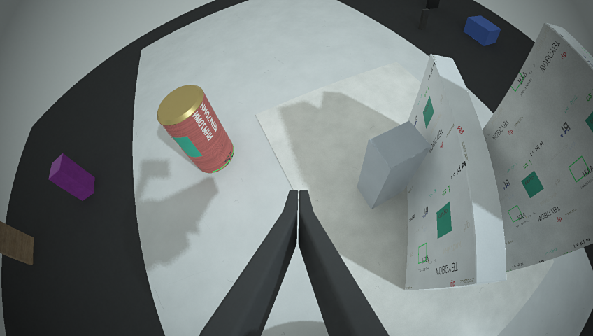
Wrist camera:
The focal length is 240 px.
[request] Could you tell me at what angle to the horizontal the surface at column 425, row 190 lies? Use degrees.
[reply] 90
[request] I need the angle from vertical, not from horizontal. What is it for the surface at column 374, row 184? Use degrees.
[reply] 0
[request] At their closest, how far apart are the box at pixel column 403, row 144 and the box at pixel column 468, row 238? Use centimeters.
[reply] 0.6
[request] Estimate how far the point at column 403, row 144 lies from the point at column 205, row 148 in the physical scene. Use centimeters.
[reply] 23.0
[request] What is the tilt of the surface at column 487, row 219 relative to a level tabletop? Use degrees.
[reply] 0
